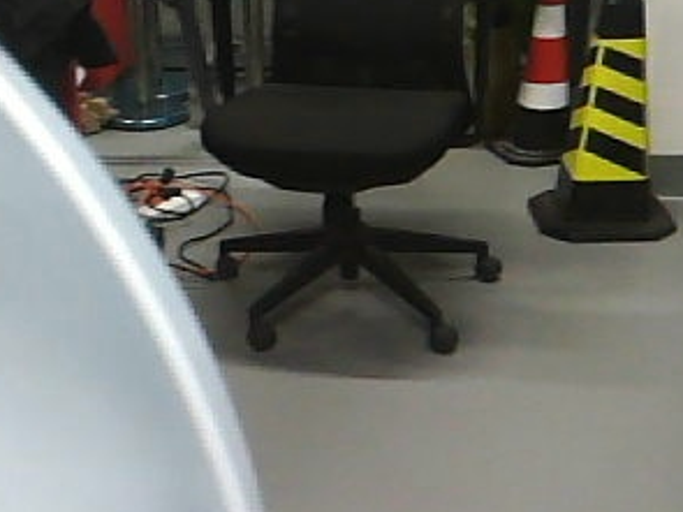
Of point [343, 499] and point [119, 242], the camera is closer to point [119, 242].
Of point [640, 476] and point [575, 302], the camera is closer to point [640, 476].
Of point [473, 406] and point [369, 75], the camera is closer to point [473, 406].
